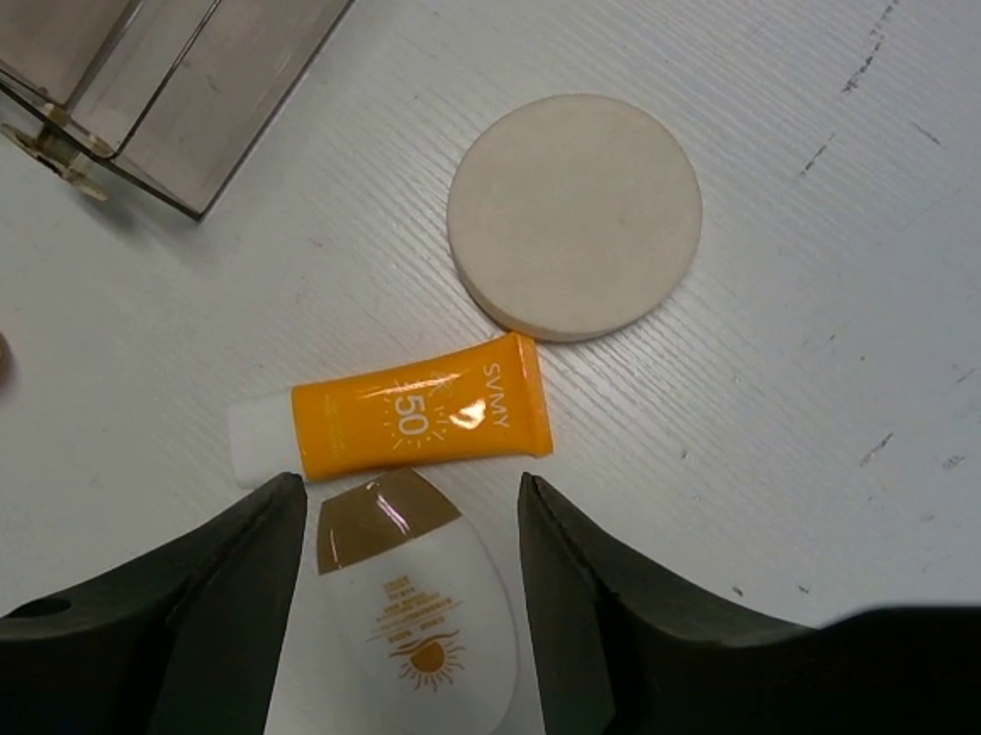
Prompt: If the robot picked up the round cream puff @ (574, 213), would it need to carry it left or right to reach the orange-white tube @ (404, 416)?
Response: Left

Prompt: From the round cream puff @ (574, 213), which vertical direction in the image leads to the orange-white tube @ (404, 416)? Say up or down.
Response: Down

